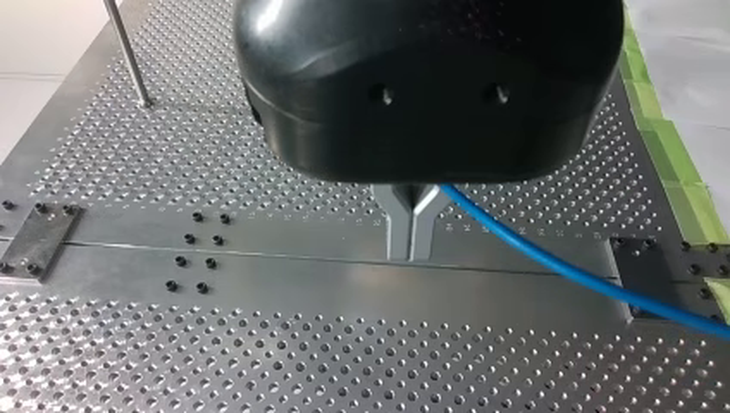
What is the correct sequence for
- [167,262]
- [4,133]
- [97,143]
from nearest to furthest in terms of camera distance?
[167,262]
[97,143]
[4,133]

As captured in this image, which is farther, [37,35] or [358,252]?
[37,35]

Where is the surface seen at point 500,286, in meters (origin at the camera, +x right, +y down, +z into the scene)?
(0.130, 0.064, 0.527)

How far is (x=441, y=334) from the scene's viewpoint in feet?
1.61

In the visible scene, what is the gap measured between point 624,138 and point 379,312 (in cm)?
41.1

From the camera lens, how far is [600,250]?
22.03 inches

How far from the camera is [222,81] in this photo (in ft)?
2.43

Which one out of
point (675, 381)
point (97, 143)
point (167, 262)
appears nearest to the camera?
point (675, 381)

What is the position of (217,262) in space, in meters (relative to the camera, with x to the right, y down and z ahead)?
(-0.158, 0.041, 0.539)

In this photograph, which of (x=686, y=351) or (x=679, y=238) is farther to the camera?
(x=679, y=238)

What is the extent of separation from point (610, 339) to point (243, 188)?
0.42m

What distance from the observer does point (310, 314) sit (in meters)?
0.50

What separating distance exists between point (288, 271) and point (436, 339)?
164mm

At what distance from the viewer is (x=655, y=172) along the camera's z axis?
0.64 m

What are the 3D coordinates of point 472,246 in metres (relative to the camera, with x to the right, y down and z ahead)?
(0.109, 0.026, 0.558)

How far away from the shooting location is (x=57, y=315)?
1.622 ft

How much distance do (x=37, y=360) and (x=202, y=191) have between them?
9.17 inches

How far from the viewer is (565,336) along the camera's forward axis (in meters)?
0.49

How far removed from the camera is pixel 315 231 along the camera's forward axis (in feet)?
1.86

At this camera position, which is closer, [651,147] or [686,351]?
[686,351]

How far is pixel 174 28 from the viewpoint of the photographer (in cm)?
82.8

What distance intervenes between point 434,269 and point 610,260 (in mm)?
185

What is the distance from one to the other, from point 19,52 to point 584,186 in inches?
74.67
